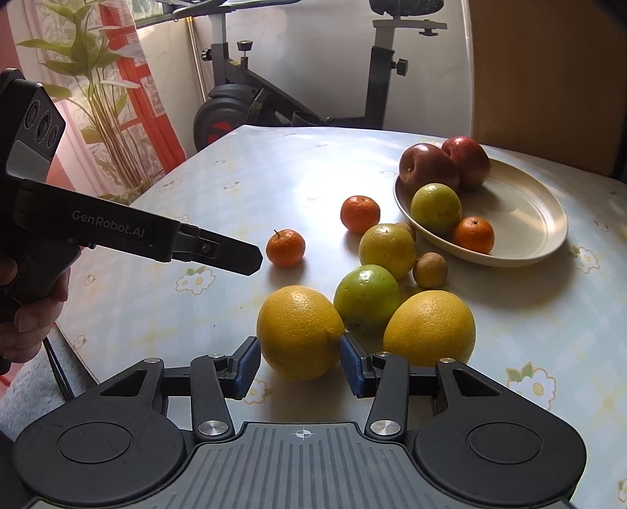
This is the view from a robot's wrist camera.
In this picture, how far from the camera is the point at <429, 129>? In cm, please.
96.2 cm.

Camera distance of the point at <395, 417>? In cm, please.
6.1 cm.

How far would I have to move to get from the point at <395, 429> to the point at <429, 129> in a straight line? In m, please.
1.186 m.

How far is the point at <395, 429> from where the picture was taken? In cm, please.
5.7 cm.

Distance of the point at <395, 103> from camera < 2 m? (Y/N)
Y.

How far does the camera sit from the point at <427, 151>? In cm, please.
25.5 cm.

